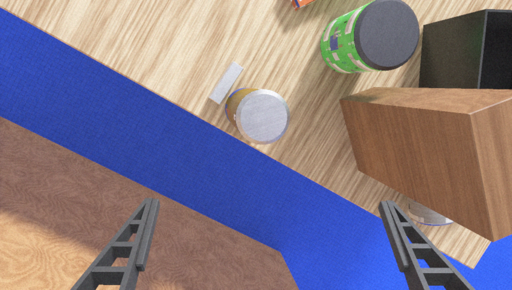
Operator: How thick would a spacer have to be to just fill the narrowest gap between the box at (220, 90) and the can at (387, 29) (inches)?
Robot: 4.3 inches.
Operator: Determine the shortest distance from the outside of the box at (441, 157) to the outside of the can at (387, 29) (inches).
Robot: 1.1 inches.
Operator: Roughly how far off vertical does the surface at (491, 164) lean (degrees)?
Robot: 90 degrees.
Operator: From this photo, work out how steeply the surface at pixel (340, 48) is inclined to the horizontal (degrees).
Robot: 90 degrees.
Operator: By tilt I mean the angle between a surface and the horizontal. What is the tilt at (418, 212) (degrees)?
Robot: 69 degrees.
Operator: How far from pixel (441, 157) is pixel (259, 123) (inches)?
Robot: 6.4 inches.
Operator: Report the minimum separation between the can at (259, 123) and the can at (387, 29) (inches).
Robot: 3.8 inches.
